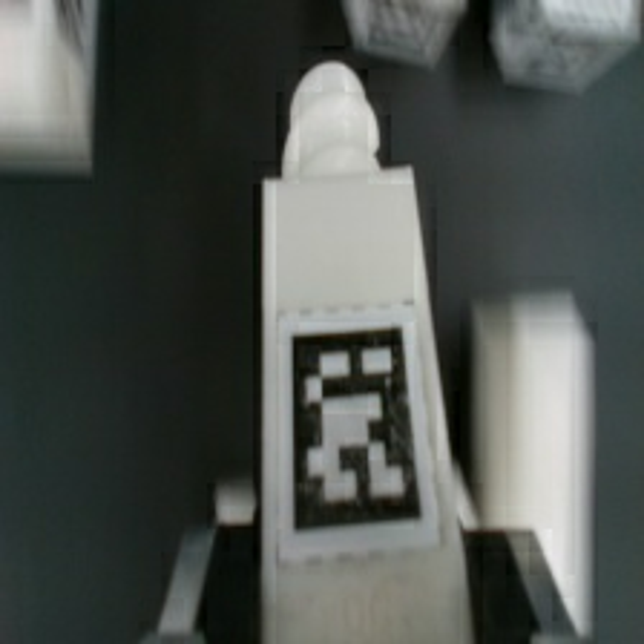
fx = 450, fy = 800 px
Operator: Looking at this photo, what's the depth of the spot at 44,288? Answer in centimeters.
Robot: 15.8 cm
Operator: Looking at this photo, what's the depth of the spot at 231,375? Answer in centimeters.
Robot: 16.2 cm
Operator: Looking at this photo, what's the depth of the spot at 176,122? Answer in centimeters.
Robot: 16.5 cm
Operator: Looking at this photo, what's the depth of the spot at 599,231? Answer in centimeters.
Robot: 17.8 cm
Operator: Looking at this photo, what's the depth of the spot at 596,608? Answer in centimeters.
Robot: 17.3 cm
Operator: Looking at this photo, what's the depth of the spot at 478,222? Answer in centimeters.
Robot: 17.4 cm
